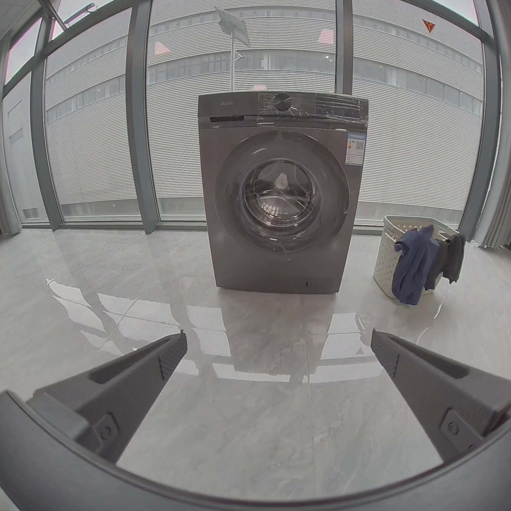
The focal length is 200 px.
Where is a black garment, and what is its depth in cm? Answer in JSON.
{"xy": [441, 257], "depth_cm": 70.4}
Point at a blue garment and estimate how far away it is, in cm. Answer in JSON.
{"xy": [418, 247], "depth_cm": 68.2}
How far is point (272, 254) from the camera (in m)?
0.81
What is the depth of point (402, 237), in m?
0.74
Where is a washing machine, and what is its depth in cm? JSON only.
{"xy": [281, 156], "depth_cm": 64.4}
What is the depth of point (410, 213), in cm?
152.8
